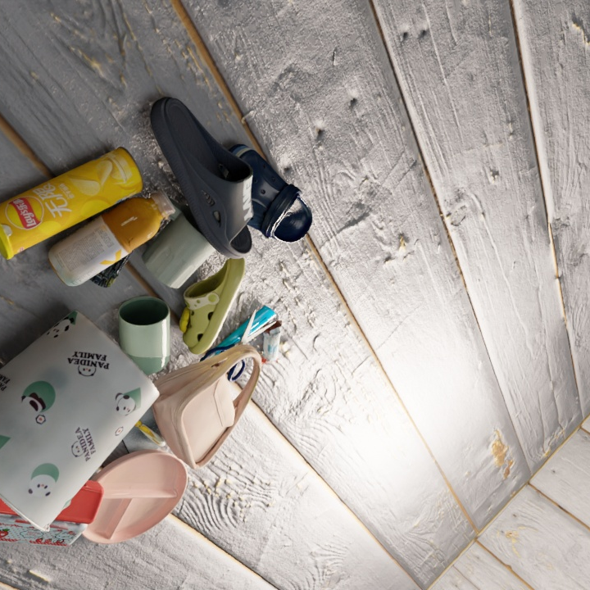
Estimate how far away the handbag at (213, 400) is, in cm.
136.6
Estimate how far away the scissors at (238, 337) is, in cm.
139.2
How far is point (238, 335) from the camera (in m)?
1.388
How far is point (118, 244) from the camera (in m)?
1.034
